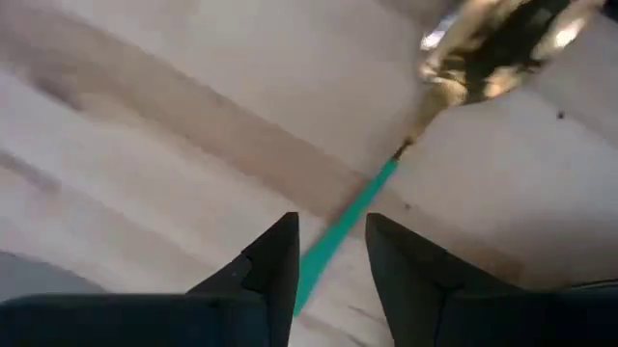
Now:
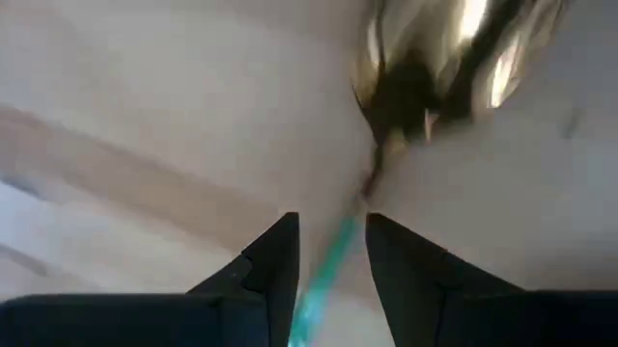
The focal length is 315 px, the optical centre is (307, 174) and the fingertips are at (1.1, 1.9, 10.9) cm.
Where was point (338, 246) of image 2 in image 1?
[367, 193]
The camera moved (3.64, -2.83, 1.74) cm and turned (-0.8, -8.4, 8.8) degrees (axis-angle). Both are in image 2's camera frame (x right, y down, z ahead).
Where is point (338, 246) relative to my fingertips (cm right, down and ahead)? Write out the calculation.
In image 1: (367, 193)
Lens distortion: small
Corrected for the turn = (367, 193) rotated by (0.8, 8.4, -8.8) degrees = (418, 176)
Disparity in x = 418 - 338 = 80 px
Pixels from centre = 418 - 307 = 111 px
Depth = (focal length * move right - pixels from centre * move ahead) / disparity = (315 * 3.64 - 111 * 1.74) / 80 = (1146.6 - 193.14) / 80 = 953.46 / 80 = 11.9 cm
Right of the camera = (x - centre x) * depth / focal length = (338 - 307) * 11.9 / 315 = 1.2 cm
Down from the camera = (y - centre y) * depth / focal length = (246 - 174) * 11.9 / 315 = 2.7 cm
From the fingertips = (right, down, depth) - fingertips = (1.2, 2.7, 11.9) - (1.1, 1.9, 10.9) = (0.1, 0.8, 1.0) cm
Between the fingers? maybe
